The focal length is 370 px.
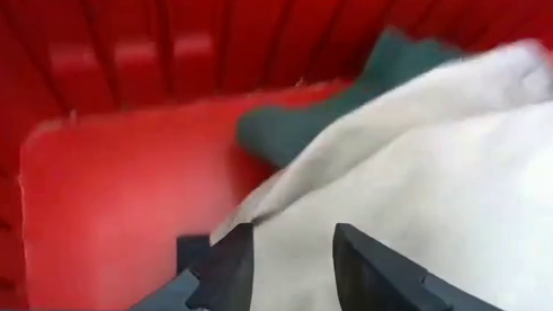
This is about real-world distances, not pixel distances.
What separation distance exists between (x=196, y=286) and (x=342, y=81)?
22.9cm

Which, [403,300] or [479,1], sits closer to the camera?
[403,300]

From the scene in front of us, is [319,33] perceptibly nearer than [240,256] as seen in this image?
No

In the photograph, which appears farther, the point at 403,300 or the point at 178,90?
the point at 178,90

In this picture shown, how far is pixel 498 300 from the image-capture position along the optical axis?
131 millimetres

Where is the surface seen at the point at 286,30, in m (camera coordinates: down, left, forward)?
(-0.068, -0.005, 0.206)

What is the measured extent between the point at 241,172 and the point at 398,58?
0.115m

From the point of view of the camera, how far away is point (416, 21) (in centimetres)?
23.4

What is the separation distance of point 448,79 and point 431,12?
76 mm

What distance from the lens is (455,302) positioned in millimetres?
62

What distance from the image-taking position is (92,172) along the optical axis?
0.200 m

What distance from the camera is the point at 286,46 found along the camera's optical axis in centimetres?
21.8

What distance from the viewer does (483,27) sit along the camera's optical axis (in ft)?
0.862

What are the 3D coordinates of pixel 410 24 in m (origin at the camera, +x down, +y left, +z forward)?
(-0.080, -0.081, 0.234)

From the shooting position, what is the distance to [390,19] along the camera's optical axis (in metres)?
0.224

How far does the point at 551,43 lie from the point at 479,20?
0.097 meters

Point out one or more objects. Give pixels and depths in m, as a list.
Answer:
- dark green garment (388, 61): 0.224 m

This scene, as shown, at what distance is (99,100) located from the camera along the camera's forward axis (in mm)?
208
